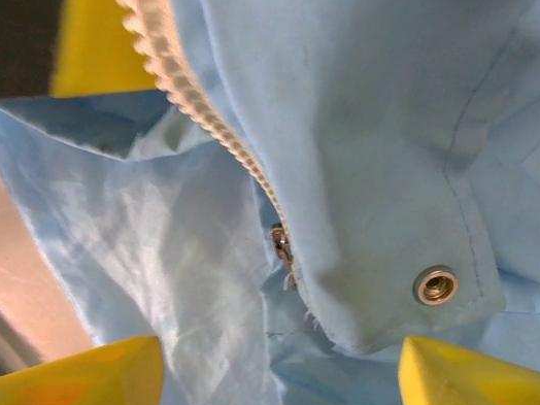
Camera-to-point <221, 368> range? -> 159 millimeters
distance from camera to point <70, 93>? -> 92 millimeters
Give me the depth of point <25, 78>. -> 89 millimeters
